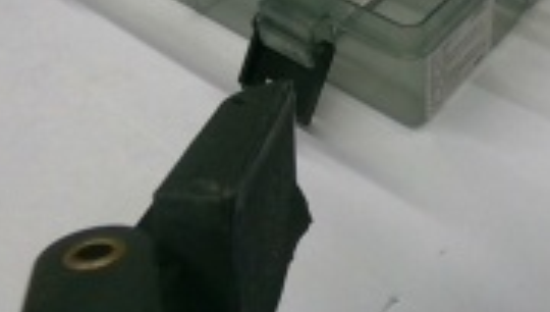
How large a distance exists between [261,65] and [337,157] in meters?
0.036

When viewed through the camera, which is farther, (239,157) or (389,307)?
(389,307)

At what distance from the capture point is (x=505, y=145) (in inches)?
7.20

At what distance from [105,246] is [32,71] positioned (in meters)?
0.181

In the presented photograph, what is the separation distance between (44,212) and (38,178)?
13 mm

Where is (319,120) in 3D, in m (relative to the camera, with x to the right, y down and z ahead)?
(0.014, -0.011, 0.201)

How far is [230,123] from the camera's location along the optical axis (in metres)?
0.086

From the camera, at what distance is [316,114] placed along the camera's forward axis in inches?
7.98

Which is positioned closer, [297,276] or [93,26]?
[297,276]

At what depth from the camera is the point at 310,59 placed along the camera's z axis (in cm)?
18.2

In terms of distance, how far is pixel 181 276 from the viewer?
7.5 cm

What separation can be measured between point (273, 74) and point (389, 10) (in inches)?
2.17

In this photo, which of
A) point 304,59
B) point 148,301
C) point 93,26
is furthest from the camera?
point 93,26

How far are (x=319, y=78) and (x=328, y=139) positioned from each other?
0.068 feet

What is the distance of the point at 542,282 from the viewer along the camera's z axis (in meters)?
0.157

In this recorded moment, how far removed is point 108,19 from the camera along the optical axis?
0.814ft

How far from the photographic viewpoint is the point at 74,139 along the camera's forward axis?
0.703ft

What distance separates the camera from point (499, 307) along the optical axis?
15.5 centimetres

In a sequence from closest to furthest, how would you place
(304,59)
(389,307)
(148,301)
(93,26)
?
(148,301) < (389,307) < (304,59) < (93,26)

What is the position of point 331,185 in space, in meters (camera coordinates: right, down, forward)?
(0.016, 0.008, 0.186)

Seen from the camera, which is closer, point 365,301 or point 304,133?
point 365,301

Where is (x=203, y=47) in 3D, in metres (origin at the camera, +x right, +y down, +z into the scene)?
(-0.023, -0.037, 0.230)

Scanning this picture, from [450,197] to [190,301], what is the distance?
0.115 m
